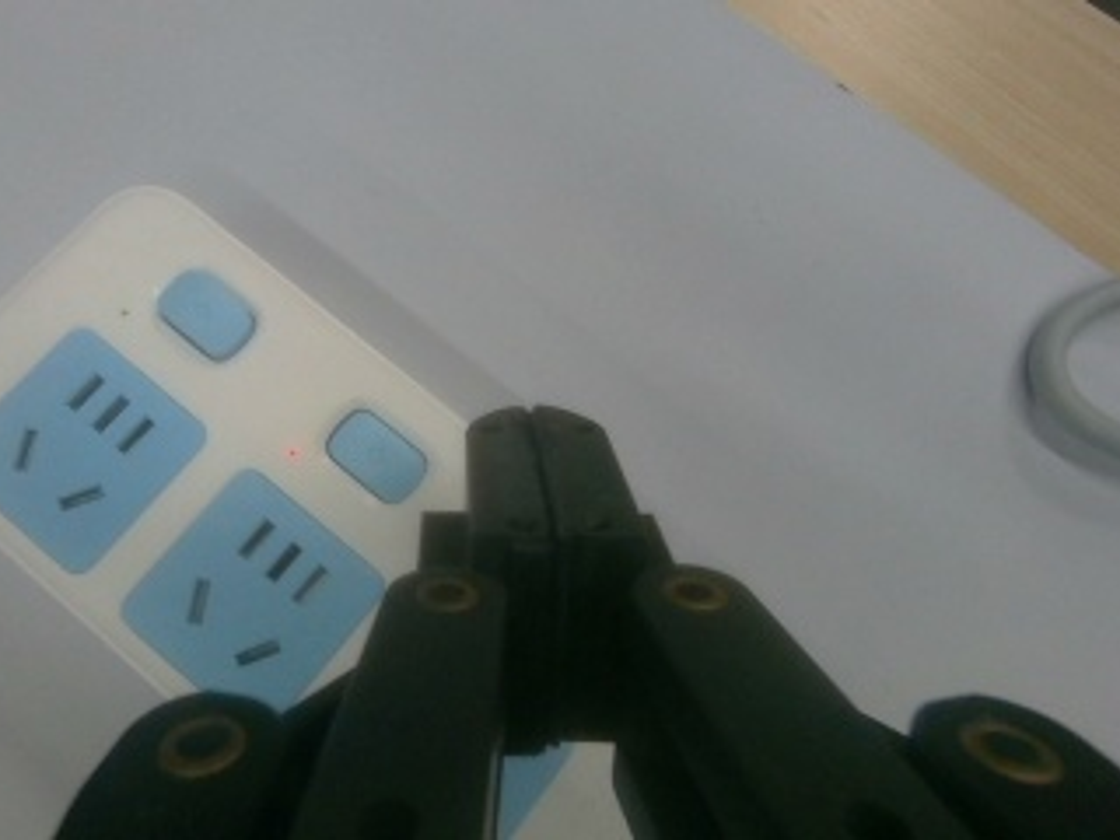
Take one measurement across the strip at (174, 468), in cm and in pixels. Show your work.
Physical size ≈ 7.0 cm
Opposite edges: (71, 606), (307, 292)
Apparent size = √((307 - 71)² + (606 - 292)²) = 393 px
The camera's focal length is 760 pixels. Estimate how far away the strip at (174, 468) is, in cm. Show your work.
Distance from the camera = focal length × physical size / apparent size = 760 × 7.0 / 393 = 13.5 cm
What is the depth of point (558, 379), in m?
0.176
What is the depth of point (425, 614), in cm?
7.0
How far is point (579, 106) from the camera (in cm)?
19.2
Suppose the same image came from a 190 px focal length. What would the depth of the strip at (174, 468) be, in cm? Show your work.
Distance from the camera = focal length × physical size / apparent size = 190 × 7.0 / 393 = 3.4 cm
